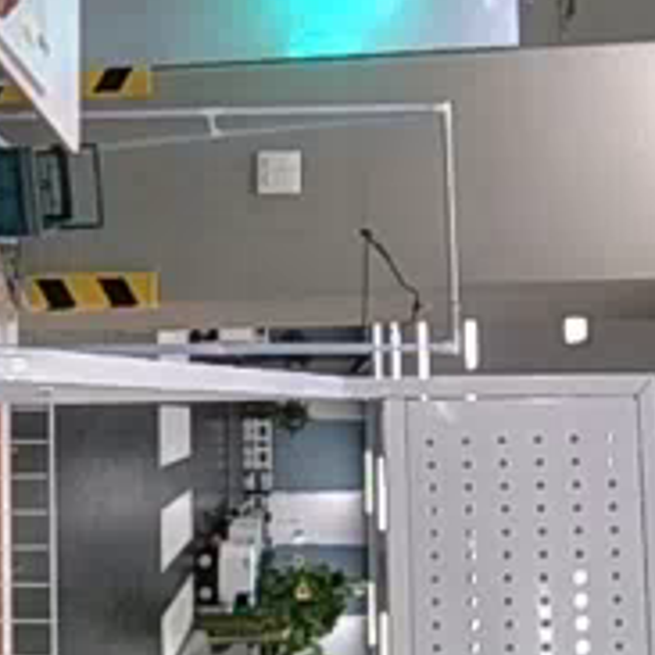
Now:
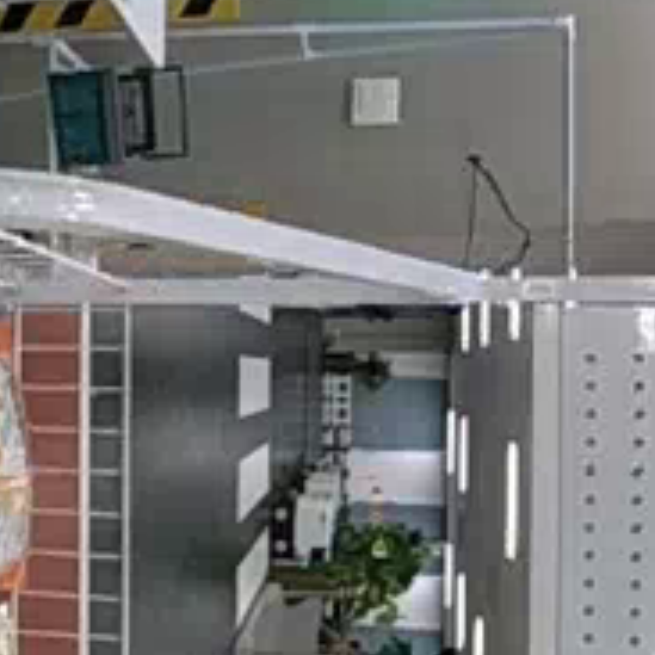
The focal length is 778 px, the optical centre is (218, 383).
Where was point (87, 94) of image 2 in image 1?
[5, 170]
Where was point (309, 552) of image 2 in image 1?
[234, 598]
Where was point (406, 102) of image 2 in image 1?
[307, 173]
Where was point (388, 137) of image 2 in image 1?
[291, 207]
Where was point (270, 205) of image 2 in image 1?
[182, 270]
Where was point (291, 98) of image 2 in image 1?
[200, 170]
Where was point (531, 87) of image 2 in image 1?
[417, 162]
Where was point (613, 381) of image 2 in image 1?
[448, 460]
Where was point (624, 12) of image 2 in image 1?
[495, 97]
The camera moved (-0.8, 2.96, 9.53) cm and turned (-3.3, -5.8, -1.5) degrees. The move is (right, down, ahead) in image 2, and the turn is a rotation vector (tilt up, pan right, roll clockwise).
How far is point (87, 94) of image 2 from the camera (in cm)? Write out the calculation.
In image 1: (5, 170)
Lens distortion: small
With the camera's turn undone = (5, 170) rotated by (3.3, 5.8, 1.5) degrees = (91, 122)
Parallax in y = 122 - 94 = 28 px
Pixels from centre = 122 - 383 = -261 px
Depth = (focal length * move down - pixels from centre * move ahead) / parallax = (778 * 2.96 - (-261) * 9.53) / 28 = (2302.88 - (-2487.33)) / 28 = 4790.21 / 28 = 171.1 cm
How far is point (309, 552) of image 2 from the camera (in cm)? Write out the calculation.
In image 1: (234, 598)
Lens distortion: small
With the camera's turn undone = (234, 598) rotated by (3.3, 5.8, 1.5) degrees = (307, 553)
Parallax in x = 307 - 309 = -2 px, too small to triangulate
Estimated depth: about 872.3 cm
